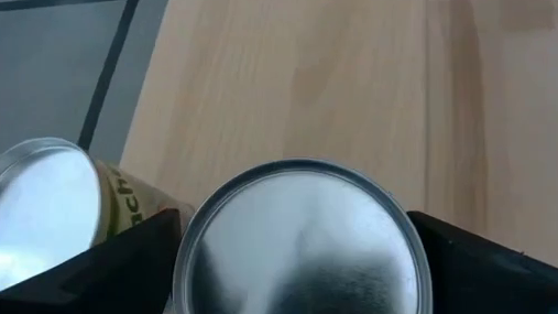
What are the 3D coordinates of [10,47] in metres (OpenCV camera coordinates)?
(-1.532, -0.621, 1.980)

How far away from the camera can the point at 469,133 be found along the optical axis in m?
0.342

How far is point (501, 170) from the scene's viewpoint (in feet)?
1.062

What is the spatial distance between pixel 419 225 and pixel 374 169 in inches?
3.92

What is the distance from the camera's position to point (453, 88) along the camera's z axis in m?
0.363

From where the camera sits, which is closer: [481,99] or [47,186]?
[47,186]

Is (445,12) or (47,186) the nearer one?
(47,186)

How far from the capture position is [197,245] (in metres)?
0.099

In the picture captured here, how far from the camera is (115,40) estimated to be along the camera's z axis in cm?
179.3

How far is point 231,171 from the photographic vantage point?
218 mm

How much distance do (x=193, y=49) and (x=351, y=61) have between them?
0.116 meters

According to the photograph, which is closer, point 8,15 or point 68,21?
point 68,21

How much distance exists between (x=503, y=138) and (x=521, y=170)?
0.033 metres

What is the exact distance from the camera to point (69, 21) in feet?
6.354

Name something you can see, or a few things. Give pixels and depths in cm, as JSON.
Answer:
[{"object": "peach can", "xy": [301, 262], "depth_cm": 9.4}]

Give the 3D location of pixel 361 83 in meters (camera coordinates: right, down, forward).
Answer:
(0.050, -0.045, 0.219)

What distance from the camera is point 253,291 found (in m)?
0.094

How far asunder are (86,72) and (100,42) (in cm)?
18.0
